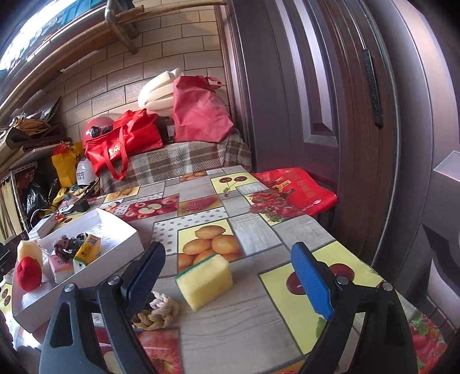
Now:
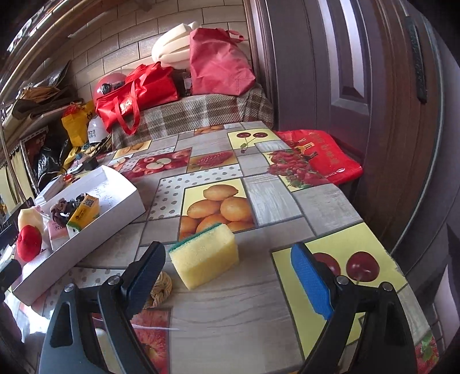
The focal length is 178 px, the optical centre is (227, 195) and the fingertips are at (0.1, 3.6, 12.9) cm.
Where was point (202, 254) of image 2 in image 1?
[204, 278]
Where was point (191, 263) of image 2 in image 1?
[195, 286]
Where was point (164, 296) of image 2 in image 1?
[172, 318]
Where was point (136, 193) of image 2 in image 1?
[137, 234]
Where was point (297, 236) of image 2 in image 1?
[279, 260]
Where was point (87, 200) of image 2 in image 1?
[91, 239]
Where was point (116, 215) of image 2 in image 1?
[119, 254]
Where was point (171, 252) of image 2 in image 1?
[178, 279]
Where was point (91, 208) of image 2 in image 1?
[94, 246]
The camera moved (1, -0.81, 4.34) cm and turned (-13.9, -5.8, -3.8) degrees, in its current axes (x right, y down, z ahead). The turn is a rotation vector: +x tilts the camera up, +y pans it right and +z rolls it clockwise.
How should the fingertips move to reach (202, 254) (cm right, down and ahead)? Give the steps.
In image 1: (204, 278)
Lens distortion: too large to triangulate
Depth by eye ≈ 13.9 cm
Right of the camera ≈ -2.1 cm
Down from the camera ≈ 4.9 cm
From the fingertips = (right, down, depth) - fingertips = (-2.1, 4.9, 13.9) - (0.1, 3.6, 12.9) = (-2.2, 1.3, 1.0) cm
Between the fingers? maybe
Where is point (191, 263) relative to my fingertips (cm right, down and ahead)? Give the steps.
In image 1: (195, 286)
Lens distortion: too large to triangulate
Depth by eye ≈ 13.5 cm
Right of the camera ≈ -3.0 cm
Down from the camera ≈ 5.6 cm
From the fingertips = (right, down, depth) - fingertips = (-3.0, 5.6, 13.5) - (0.1, 3.6, 12.9) = (-3.1, 2.0, 0.6) cm
Between the fingers? no
